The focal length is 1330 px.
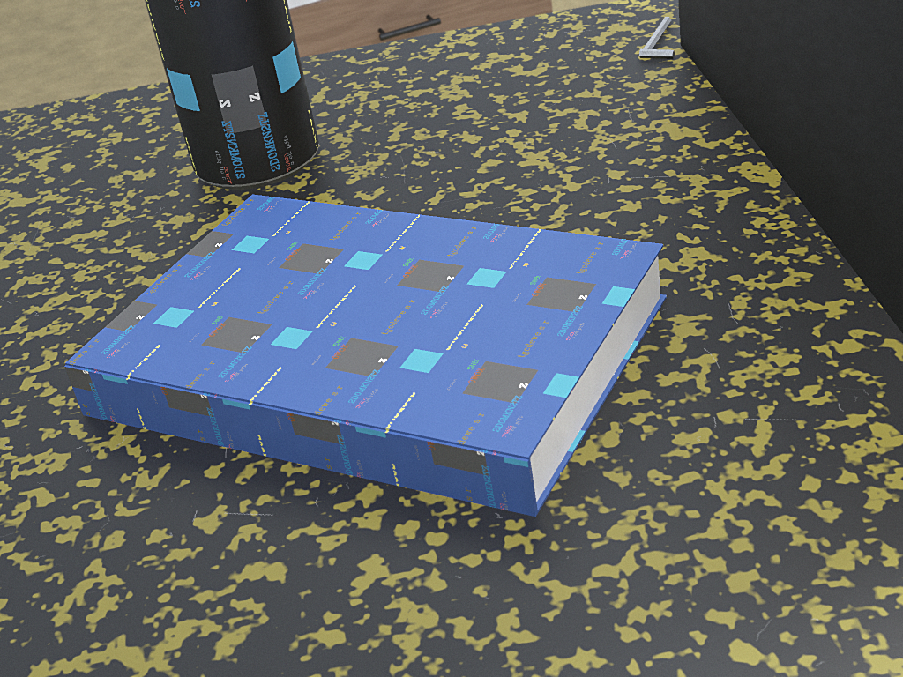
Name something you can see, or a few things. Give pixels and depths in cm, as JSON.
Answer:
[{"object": "book", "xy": [381, 345], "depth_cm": 49.1}]

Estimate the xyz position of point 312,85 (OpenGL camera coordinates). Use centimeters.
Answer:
(-8.0, 14.5, -76.1)

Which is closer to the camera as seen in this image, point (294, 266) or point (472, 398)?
point (472, 398)

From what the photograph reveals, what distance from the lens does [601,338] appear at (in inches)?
18.70

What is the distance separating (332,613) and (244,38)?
1.016 feet

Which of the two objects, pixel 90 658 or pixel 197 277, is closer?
pixel 90 658

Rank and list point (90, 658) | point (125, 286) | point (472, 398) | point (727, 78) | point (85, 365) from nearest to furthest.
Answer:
point (90, 658) < point (472, 398) < point (85, 365) < point (125, 286) < point (727, 78)

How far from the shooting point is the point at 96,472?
1.624ft

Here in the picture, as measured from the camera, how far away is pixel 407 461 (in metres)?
0.45

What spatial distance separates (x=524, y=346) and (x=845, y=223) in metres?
0.15

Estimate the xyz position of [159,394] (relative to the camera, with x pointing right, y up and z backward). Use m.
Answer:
(-0.109, -0.021, -0.496)

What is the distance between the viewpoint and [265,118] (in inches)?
25.37

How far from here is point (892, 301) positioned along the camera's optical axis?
0.50m

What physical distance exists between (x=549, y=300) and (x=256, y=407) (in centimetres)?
11.7

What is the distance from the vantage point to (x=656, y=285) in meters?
0.53

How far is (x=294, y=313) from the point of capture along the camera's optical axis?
0.52 meters

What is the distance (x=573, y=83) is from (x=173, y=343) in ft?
0.98

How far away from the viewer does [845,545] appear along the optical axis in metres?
0.41
